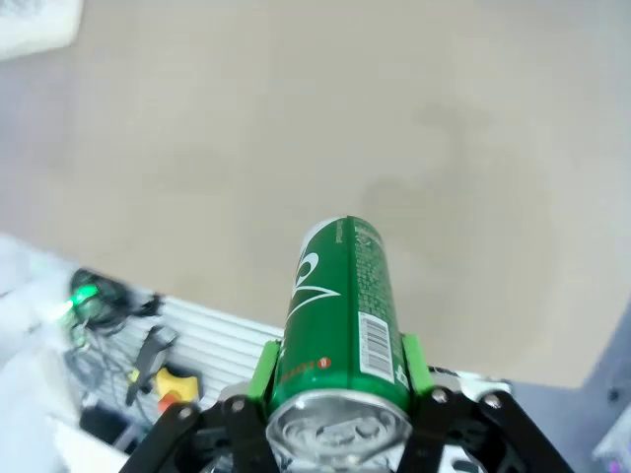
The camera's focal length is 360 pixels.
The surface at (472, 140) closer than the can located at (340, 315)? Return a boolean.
False
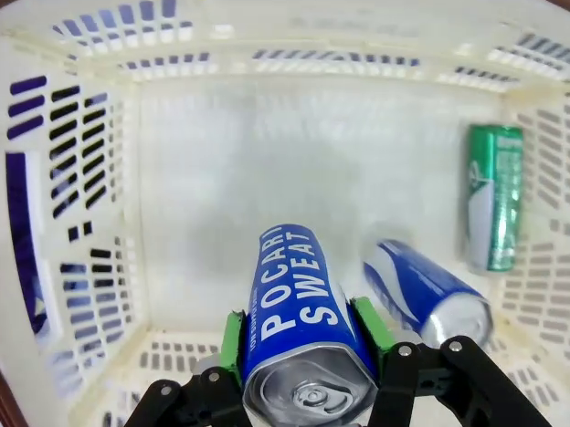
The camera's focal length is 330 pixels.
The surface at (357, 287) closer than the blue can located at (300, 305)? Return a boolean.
False
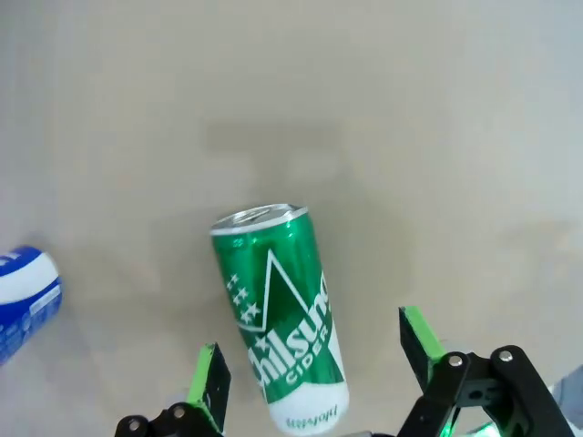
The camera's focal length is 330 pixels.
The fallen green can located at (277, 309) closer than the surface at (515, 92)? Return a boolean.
True
